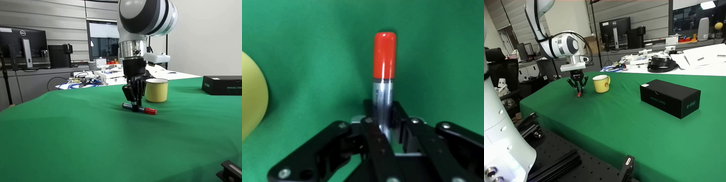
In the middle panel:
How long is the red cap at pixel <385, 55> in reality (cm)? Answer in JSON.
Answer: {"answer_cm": 3.7}
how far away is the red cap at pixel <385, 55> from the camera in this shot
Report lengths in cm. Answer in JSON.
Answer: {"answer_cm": 14.9}
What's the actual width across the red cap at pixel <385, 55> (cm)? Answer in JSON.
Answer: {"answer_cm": 1.8}
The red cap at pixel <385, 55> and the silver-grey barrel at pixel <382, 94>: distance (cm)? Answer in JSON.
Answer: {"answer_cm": 3.2}
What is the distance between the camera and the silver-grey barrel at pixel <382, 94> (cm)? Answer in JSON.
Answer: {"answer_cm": 15.5}
